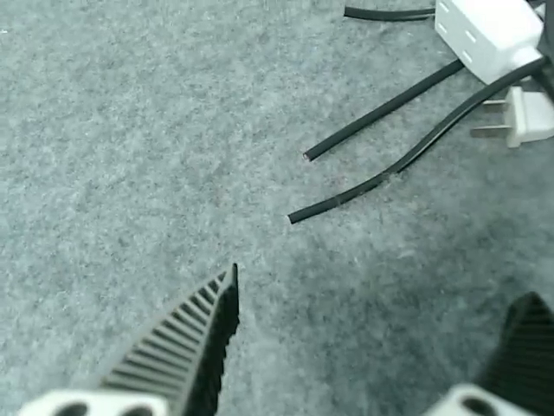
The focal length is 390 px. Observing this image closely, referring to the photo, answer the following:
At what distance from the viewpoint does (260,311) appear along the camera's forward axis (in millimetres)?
170

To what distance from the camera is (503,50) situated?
0.158 meters

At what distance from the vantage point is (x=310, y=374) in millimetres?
154

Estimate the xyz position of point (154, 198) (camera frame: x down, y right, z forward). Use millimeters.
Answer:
(-6, -65, 208)

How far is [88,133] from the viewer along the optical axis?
0.244 metres

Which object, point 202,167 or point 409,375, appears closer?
point 409,375

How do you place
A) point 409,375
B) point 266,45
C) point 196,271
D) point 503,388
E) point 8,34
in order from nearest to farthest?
1. point 503,388
2. point 409,375
3. point 196,271
4. point 266,45
5. point 8,34

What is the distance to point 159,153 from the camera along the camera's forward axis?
22.1cm

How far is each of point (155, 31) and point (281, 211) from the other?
0.169 meters

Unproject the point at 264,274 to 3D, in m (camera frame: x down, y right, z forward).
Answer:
(0.029, -0.005, 0.176)

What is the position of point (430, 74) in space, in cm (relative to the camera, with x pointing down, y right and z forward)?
(-6.7, 7.7, 19.6)

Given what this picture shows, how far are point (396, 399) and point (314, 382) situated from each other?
0.099 feet

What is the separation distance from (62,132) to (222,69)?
0.111 metres

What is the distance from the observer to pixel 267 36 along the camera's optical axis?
237mm

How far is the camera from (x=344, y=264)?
168mm

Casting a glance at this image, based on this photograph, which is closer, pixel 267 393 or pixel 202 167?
pixel 267 393

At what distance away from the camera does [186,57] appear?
0.248 meters

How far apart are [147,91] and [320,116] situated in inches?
4.51

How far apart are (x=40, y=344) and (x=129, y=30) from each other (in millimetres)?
210

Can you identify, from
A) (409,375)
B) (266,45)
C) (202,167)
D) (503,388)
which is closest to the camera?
(503,388)

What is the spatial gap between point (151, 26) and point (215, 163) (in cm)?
13.1

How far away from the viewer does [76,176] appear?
0.758ft
